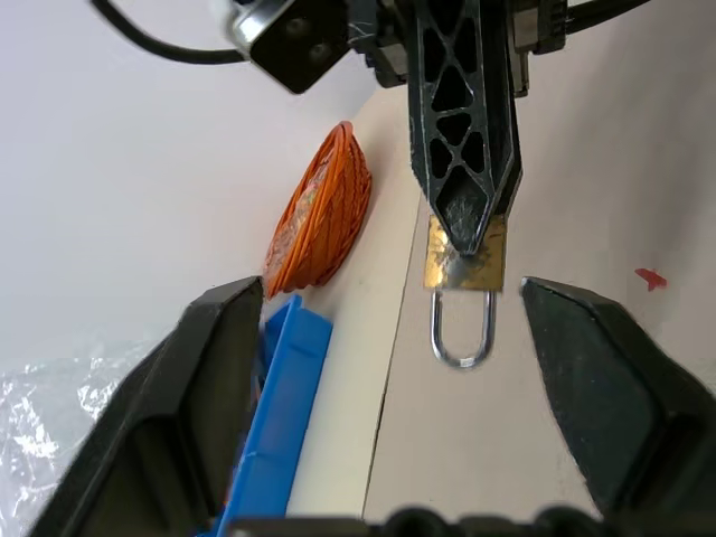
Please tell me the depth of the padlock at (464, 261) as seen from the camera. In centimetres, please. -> 11.9 centimetres.
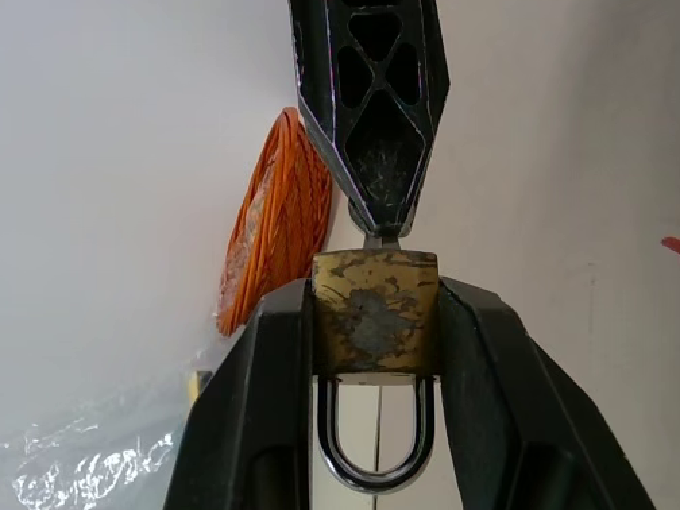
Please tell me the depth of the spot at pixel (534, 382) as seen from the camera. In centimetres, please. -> 6.7 centimetres.
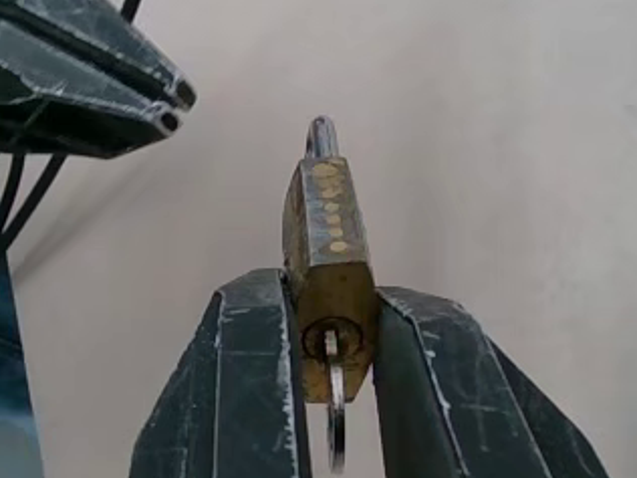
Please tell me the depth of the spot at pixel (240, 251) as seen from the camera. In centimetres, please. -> 26.1 centimetres.
